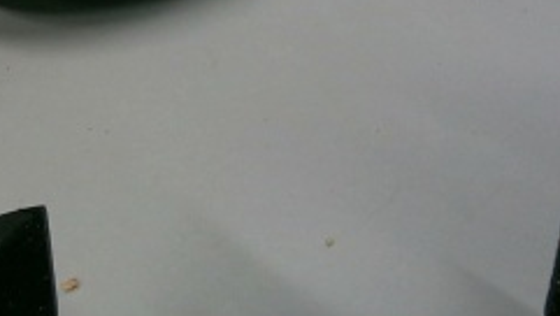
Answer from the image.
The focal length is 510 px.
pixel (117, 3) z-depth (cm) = 20
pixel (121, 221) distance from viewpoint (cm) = 14
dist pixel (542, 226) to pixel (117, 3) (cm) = 17
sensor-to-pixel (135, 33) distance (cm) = 19
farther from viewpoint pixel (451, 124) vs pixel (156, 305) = pixel (451, 124)
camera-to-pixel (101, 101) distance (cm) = 17
